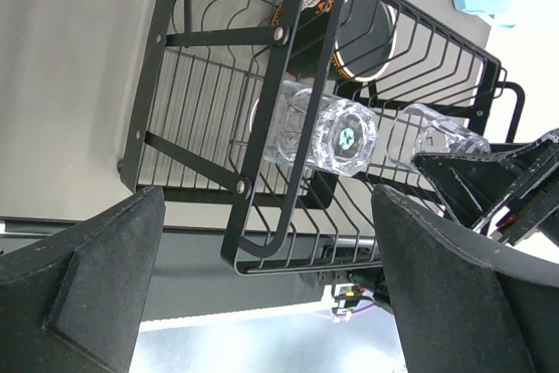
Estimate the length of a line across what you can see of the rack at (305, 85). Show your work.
True size: about 35.1 cm
Edge pixels: (146, 51), (485, 125)
Apparent size = sqrt((485 - 146)^2 + (125 - 51)^2) = 347 px
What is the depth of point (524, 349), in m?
0.061
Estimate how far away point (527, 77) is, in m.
0.832
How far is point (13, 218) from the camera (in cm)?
38.4
